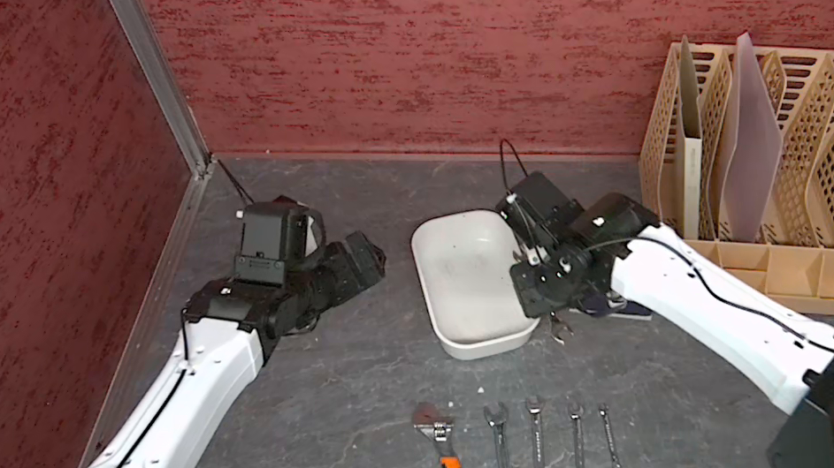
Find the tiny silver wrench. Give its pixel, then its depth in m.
(614, 459), 0.875 m
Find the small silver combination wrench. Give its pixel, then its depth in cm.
(577, 434), 89.4 cm
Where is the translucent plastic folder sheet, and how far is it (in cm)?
(752, 168), 102.1 cm
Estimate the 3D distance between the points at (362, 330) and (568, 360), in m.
0.321
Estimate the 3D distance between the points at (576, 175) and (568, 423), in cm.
48.4
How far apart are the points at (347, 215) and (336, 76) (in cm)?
24.6
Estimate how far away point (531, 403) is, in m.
0.921
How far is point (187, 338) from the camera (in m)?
0.540
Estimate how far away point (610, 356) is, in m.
0.980
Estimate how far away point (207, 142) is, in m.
1.246
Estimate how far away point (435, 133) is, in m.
1.231
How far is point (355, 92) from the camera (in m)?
1.152
